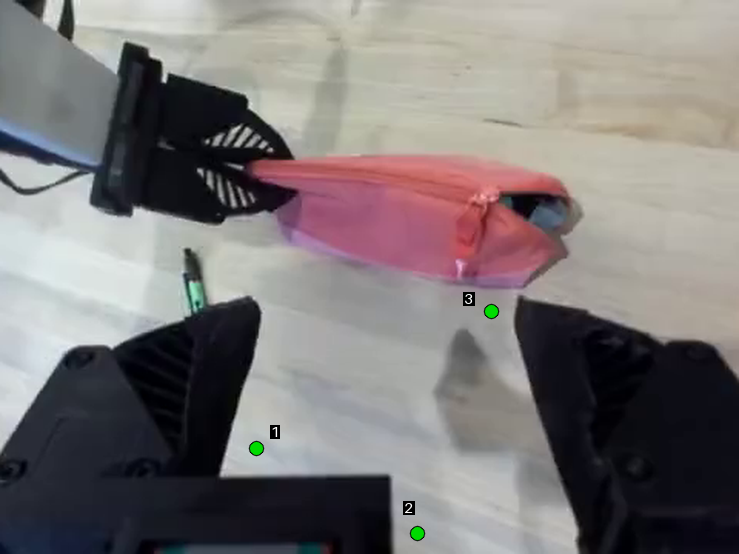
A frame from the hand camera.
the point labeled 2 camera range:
41.0 centimetres
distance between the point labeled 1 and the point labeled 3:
22.3 centimetres
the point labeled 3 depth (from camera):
41.1 centimetres
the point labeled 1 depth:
46.7 centimetres
